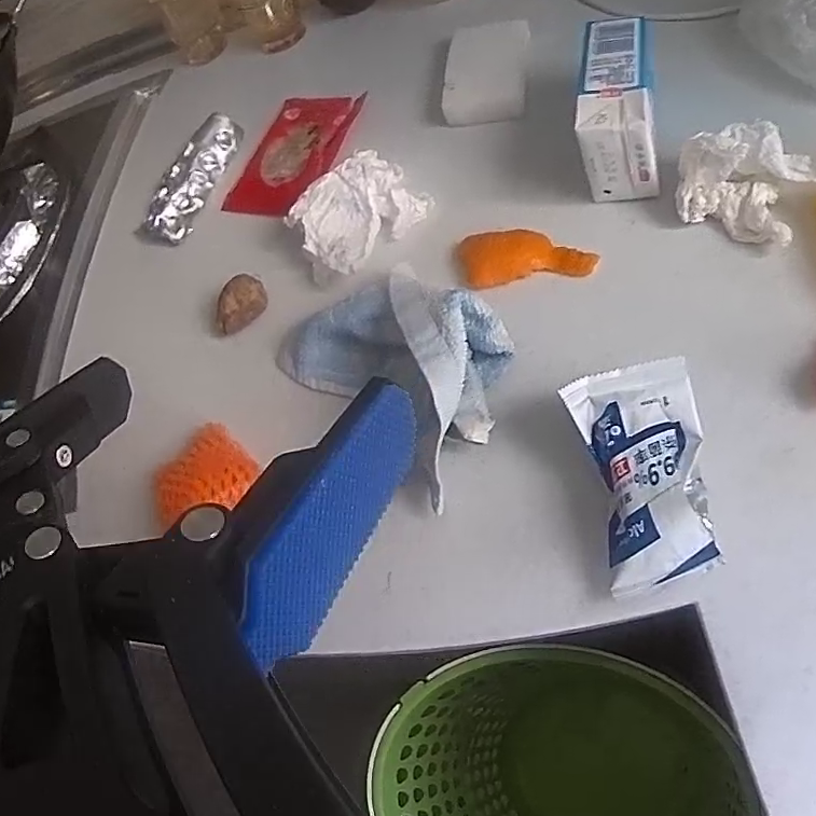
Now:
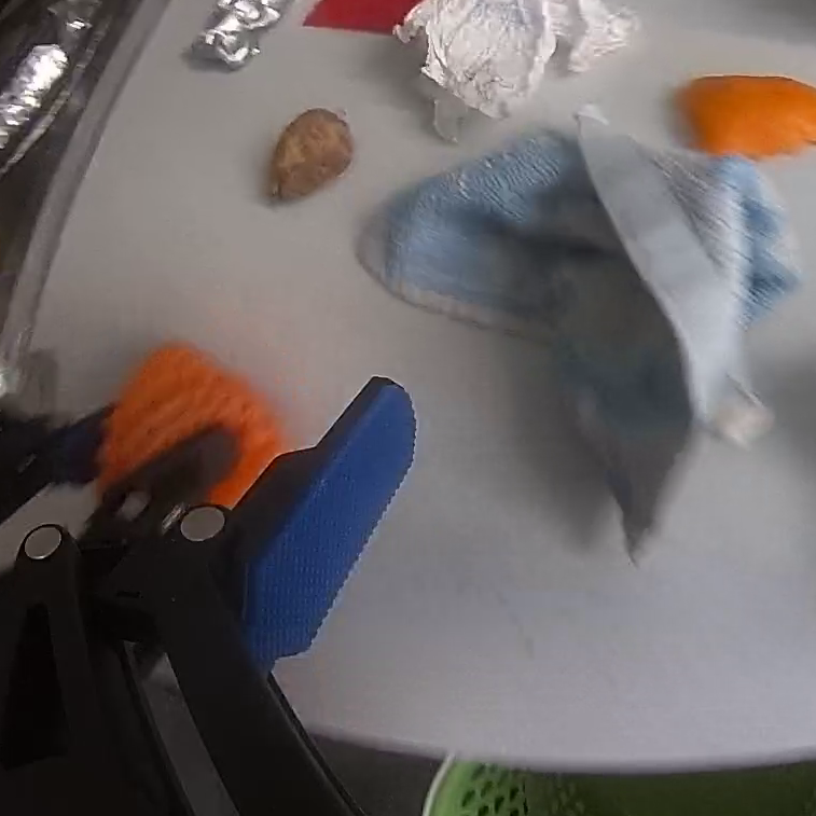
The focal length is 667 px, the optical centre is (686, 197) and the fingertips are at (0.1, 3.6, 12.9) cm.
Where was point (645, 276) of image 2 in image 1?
[416, 357]
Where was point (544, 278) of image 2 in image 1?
[383, 366]
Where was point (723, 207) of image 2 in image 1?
[452, 317]
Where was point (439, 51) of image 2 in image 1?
[311, 233]
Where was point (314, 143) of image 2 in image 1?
[243, 297]
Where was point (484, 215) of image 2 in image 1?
[344, 333]
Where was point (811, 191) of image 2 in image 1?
[534, 300]
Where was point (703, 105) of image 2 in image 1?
[469, 254]
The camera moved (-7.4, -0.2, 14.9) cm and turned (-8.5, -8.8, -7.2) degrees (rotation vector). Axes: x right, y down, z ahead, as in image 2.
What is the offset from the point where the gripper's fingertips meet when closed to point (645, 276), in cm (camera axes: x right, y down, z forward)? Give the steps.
Match in image 1: (416, 357)
Lens distortion: too large to triangulate
Depth by eye ≈ 14.8 cm
Right of the camera = (x − centre x) × depth / focal length = (645 − 686) × 14.8 / 667 = -0.9 cm
Down from the camera = (y − centre y) × depth / focal length = (276 − 197) × 14.8 / 667 = 1.8 cm
From the fingertips = (right, down, depth) − fingertips = (-0.9, 1.8, 14.8) − (0.1, 3.6, 12.9) = (-1.0, -1.8, 1.9) cm
Would closing now pinch that exact spot? no
